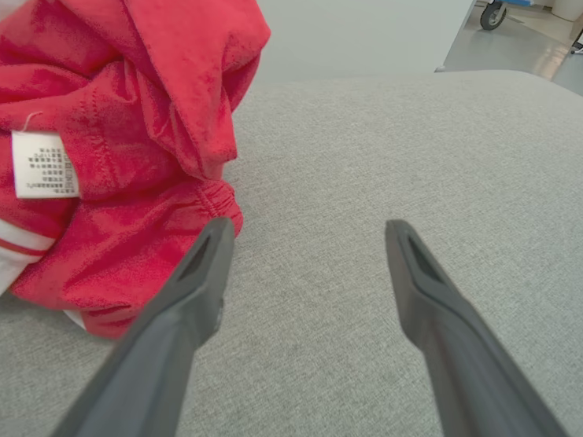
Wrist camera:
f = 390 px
The range from the camera to pixel (279,366) is 20.4 cm.
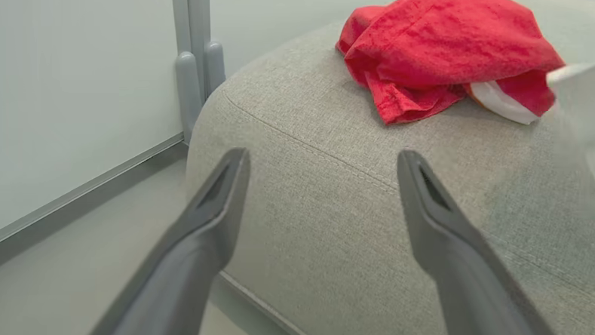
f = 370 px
The range from the camera to pixel (336,120) is 32.8 cm.
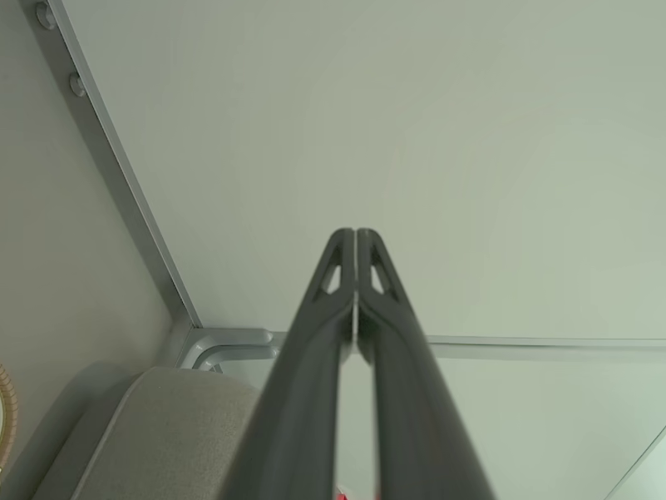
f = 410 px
The range from the camera to pixel (492,146) is 57.4 cm.
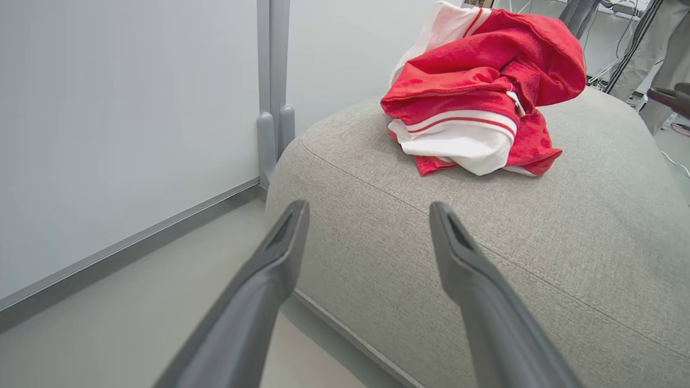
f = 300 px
The range from the camera to pixel (160,135) is 50.0 cm.
